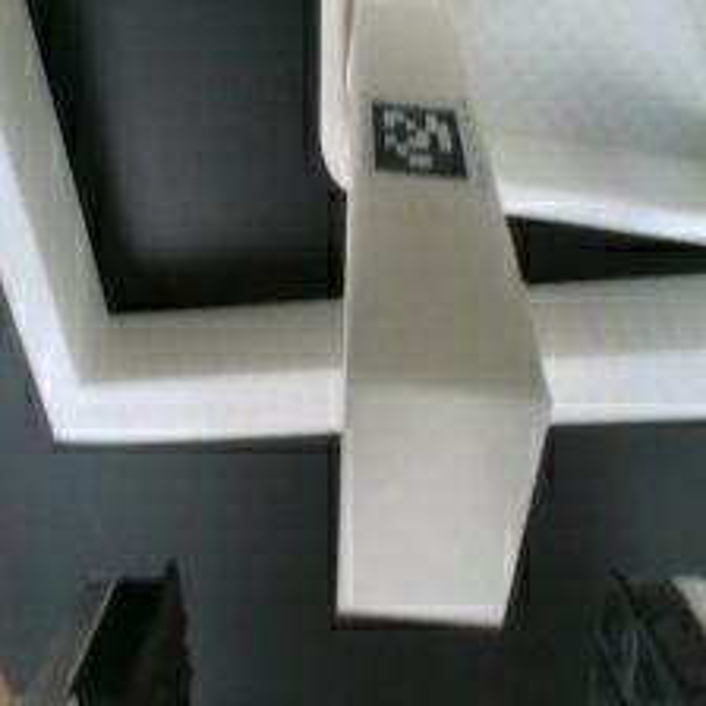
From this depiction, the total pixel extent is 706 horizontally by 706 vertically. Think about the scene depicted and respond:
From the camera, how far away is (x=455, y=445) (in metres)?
0.079

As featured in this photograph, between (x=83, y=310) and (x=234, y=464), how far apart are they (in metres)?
0.090

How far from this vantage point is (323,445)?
0.897 feet

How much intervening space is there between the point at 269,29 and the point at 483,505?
15.2 cm

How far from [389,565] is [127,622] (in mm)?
42

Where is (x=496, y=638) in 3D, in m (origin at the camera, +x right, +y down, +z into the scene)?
(0.090, 0.107, 0.325)

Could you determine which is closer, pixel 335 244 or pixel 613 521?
pixel 335 244

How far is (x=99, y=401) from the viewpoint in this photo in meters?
0.231

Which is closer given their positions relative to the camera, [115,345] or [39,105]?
[39,105]

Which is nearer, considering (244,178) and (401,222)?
(401,222)

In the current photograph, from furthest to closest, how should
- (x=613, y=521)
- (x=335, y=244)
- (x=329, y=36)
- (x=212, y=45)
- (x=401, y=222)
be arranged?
(x=613, y=521) > (x=335, y=244) > (x=212, y=45) > (x=329, y=36) > (x=401, y=222)

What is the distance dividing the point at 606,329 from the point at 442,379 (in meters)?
0.162

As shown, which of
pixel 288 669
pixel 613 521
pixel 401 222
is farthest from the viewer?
pixel 288 669

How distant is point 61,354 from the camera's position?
0.731 feet

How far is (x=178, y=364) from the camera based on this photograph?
0.228 metres

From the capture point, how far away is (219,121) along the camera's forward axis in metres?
0.211

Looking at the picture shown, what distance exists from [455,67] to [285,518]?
0.200 metres

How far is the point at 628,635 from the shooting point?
0.076 metres

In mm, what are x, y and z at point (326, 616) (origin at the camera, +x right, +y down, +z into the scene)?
(-21, 99, 327)

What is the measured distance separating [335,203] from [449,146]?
0.112m

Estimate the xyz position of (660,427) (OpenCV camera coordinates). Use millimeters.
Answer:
(154, 23, 255)

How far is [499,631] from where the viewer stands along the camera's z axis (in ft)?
1.058

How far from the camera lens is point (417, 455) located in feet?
0.260
